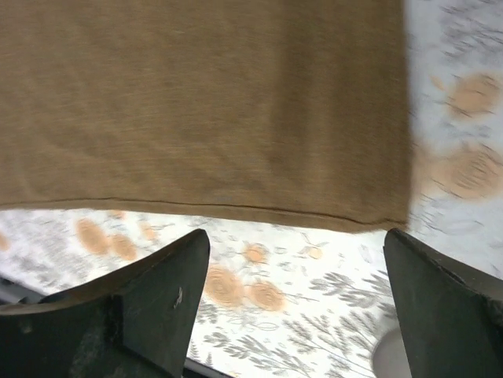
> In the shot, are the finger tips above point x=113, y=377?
yes
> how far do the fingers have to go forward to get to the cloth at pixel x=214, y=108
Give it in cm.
9.8cm
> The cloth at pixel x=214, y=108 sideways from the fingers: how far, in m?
0.052m left
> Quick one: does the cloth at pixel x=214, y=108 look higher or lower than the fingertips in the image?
higher
